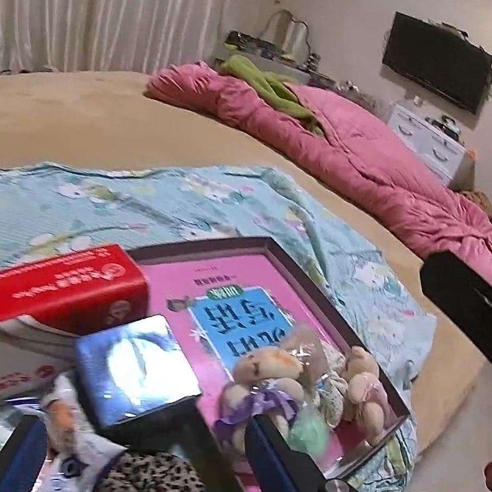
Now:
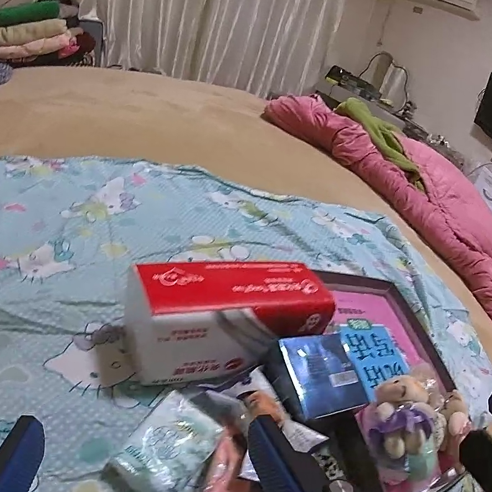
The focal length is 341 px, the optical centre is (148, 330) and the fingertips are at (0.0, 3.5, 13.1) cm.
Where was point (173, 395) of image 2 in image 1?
out of view
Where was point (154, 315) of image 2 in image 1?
out of view
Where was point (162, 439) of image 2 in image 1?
out of view
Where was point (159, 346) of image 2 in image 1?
out of view
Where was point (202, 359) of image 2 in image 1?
[5, 374]
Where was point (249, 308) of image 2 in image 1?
[29, 314]
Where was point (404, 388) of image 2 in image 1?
[257, 365]
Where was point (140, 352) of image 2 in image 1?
out of view
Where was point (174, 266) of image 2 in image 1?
out of view
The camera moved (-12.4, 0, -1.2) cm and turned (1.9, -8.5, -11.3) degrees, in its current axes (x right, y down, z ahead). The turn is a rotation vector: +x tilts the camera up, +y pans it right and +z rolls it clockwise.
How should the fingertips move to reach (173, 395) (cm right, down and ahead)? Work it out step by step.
Same point in image 1: out of view, so can't triangulate
Depth ~ 25.9 cm
Right of the camera = (x - centre x) * depth / focal length = (173 - 148) * 25.9 / 341 = 1.9 cm
Down from the camera = (y - centre y) * depth / focal length = (395 - 330) * 25.9 / 341 = 4.9 cm
Offset = (right, down, depth) - fingertips = (1.9, 4.9, 25.9) - (0.0, 3.5, 13.1) = (1.9, 1.4, 12.8) cm
Between the fingers? no
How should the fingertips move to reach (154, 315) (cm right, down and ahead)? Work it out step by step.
Same point in image 1: out of view, so can't triangulate
Depth ~ 23.6 cm
Right of the camera = (x - centre x) * depth / focal length = (154 - 148) * 23.6 / 341 = 0.4 cm
Down from the camera = (y - centre y) * depth / focal length = (315 - 330) * 23.6 / 341 = -1.0 cm
Offset = (right, down, depth) - fingertips = (0.4, -1.0, 23.6) - (0.0, 3.5, 13.1) = (0.4, -4.5, 10.5) cm
Between the fingers? no
